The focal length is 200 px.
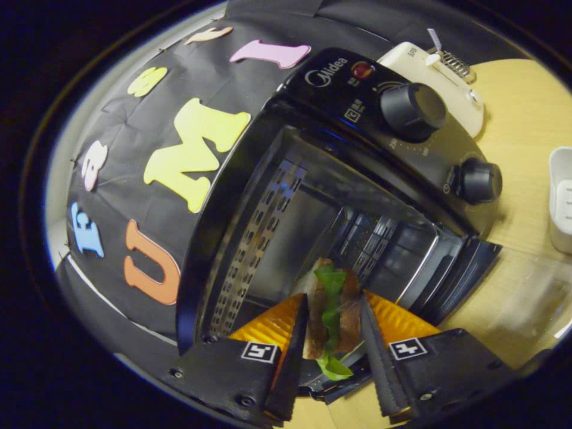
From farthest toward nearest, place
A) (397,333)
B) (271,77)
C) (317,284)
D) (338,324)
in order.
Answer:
(271,77) → (317,284) → (338,324) → (397,333)

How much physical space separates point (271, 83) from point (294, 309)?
2.008 ft

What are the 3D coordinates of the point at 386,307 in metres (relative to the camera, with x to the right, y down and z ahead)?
(0.062, 0.069, 0.098)

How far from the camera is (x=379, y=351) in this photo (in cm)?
5.7

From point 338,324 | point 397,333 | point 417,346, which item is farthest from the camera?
point 338,324

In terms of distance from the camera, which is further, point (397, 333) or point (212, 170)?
point (212, 170)

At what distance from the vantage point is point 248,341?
68mm

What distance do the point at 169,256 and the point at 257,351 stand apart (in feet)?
1.910

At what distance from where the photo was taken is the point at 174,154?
1.682 ft

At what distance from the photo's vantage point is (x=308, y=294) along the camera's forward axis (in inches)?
5.19

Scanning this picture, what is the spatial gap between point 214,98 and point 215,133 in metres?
0.151

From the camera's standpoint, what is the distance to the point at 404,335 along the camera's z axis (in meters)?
0.063

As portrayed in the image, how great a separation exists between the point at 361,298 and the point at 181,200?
57.6cm

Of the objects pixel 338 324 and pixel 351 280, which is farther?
pixel 351 280

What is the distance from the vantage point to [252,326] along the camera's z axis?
0.292 feet

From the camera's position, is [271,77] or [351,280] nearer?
[351,280]

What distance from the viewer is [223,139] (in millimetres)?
492

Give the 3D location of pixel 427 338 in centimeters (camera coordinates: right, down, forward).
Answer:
(5.9, 6.4, 4.9)

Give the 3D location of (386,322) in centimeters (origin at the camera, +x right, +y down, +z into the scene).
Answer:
(5.3, 7.0, 8.0)

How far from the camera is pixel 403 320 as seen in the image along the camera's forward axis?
0.078m

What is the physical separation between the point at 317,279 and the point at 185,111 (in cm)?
67.7

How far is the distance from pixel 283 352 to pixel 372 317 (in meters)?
0.058

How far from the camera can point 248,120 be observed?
47.5 cm
